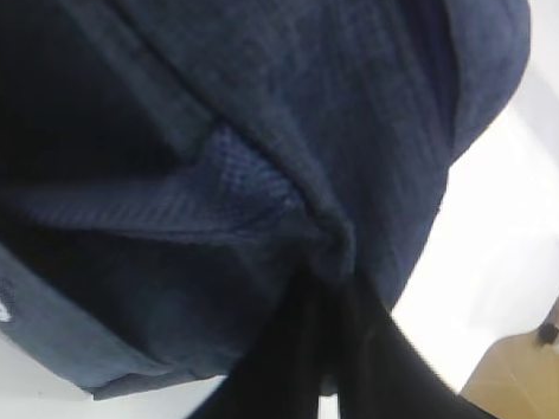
The distance from the surface at (344,292) to the surface at (302,326) is 14 millimetres.
The surface at (344,292) is at a depth of 107 millimetres.
The surface at (287,324) sits 96 millimetres from the camera.
From the lens, the surface at (374,362) is about 85 millimetres away.
A string stretched from the surface at (374,362) to the surface at (365,298) would measure 20 millimetres.
